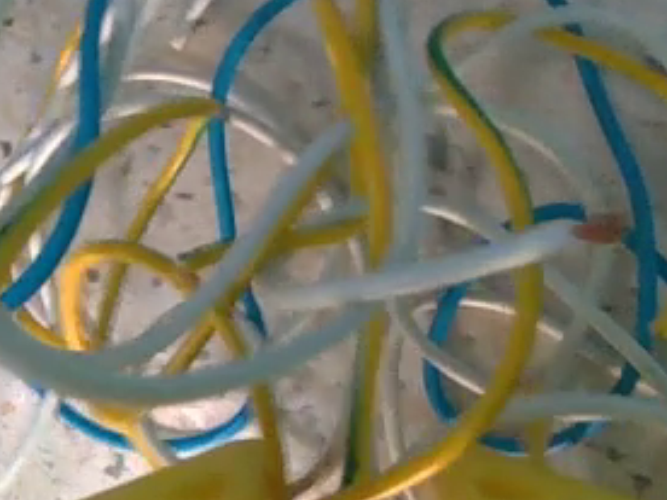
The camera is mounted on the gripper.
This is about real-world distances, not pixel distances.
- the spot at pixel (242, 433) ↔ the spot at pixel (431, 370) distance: 27 mm.
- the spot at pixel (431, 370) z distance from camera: 111 mm.
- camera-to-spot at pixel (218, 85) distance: 119 mm.
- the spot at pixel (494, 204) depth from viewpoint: 110 mm.
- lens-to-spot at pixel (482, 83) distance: 110 mm.
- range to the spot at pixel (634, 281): 105 mm.
